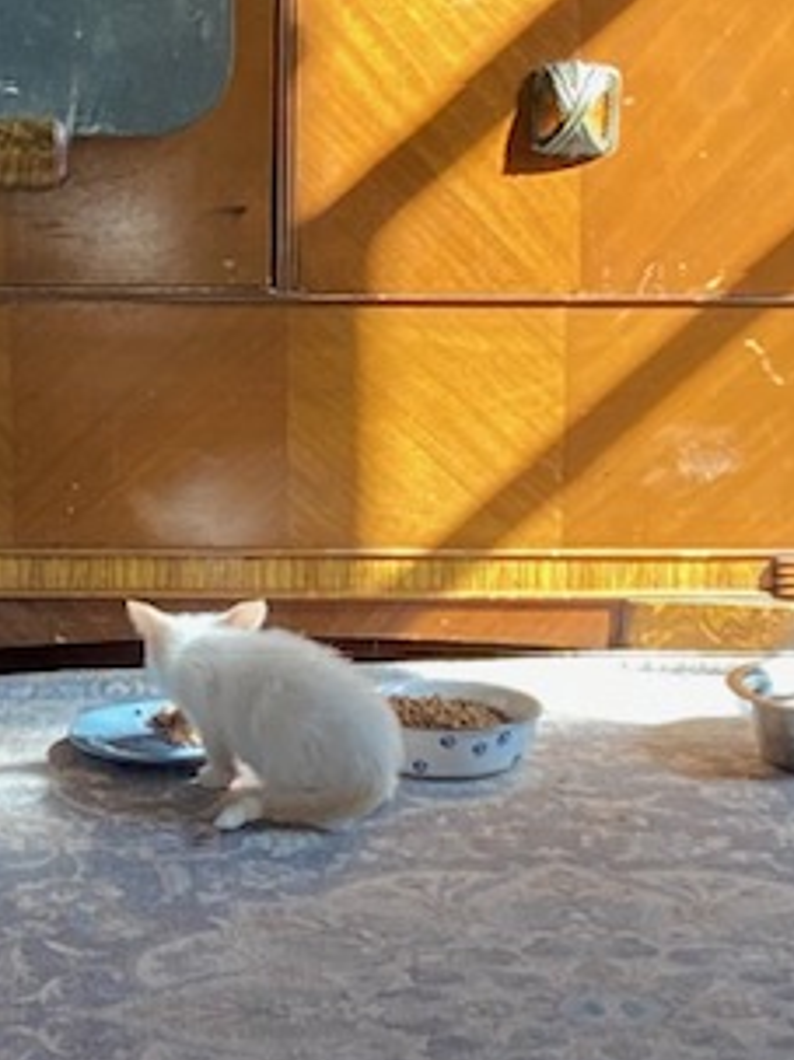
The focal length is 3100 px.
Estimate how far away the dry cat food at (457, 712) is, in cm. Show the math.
Endpoints: (393, 709), (508, 715)
Real span ~ 14.0 cm
Span in the image = sqrt((508 - 393)**2 + (715 - 709)**2) = 115 px
Distance from the camera = focal length * real span / span in the image = 3100 * 14.0 / 115 = 377.4 cm
